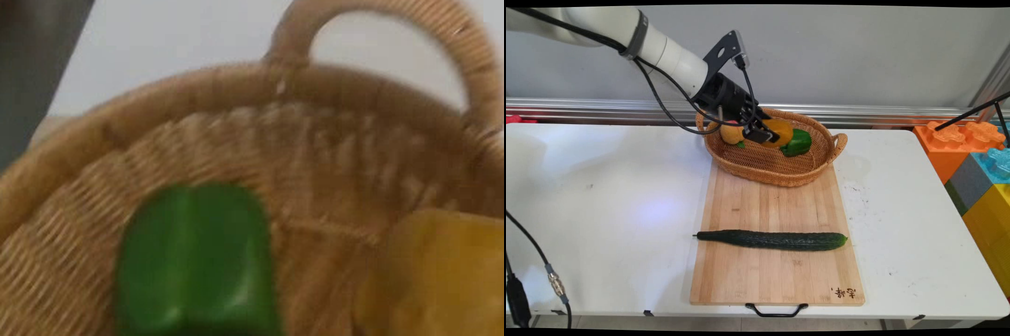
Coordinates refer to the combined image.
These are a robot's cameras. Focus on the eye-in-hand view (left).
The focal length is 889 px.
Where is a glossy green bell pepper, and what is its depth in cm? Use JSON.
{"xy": [198, 283], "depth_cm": 34.5}
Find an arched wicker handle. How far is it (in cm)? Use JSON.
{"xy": [385, 5], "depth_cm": 34.8}
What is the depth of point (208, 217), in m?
0.364
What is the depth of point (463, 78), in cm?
36.1
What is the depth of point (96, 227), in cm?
40.3
